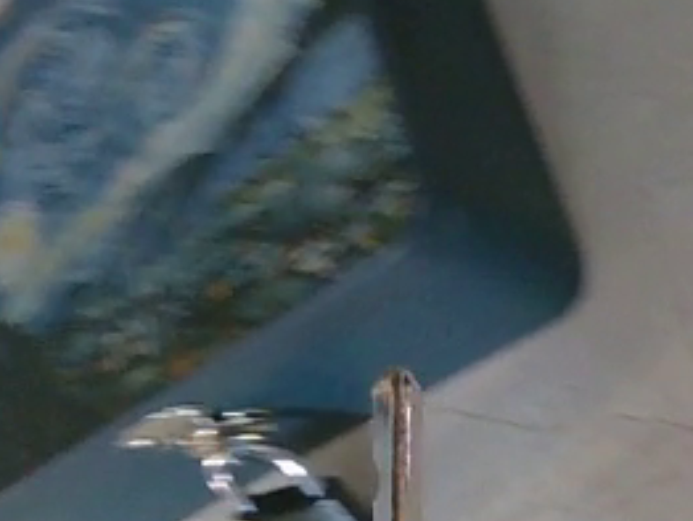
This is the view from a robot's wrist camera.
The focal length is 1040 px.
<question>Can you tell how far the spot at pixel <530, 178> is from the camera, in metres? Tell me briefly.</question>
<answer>Roughly 0.239 meters.</answer>
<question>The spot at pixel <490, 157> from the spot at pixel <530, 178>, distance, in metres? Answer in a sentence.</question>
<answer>My estimate is 0.022 meters.</answer>
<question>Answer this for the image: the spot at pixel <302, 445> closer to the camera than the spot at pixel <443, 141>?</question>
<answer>Nope.</answer>
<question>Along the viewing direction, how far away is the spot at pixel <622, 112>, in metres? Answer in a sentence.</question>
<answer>The depth is 0.252 meters.</answer>
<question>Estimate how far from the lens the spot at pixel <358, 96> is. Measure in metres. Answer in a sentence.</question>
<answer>It's roughly 0.203 meters from the lens.</answer>
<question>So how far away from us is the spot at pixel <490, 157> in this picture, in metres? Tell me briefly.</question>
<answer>0.221 meters or so.</answer>
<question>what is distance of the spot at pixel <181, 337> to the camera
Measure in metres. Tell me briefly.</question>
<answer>0.219 meters or so.</answer>
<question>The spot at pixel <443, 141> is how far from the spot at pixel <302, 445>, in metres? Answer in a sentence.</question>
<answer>My estimate is 0.107 meters.</answer>
